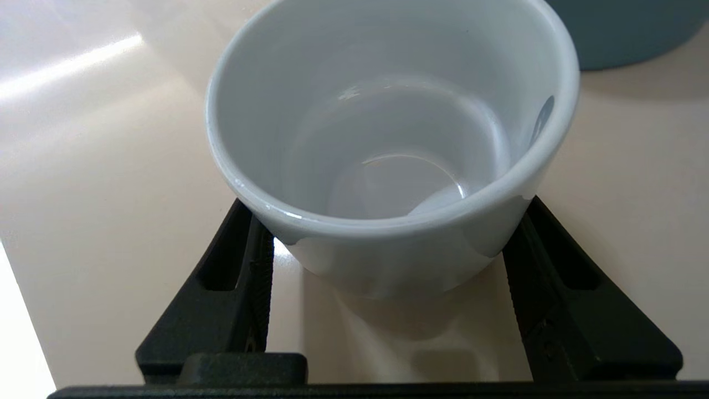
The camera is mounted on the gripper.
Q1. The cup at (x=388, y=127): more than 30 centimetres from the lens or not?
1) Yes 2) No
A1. 2)

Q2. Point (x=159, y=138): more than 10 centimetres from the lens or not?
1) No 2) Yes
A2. 2)

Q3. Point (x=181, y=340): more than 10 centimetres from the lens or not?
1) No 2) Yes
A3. 1)

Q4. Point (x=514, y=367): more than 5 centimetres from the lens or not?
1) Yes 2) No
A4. 1)

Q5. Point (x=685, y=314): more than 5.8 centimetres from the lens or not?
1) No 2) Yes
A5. 2)

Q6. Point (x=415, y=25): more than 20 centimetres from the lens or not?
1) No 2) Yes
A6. 1)

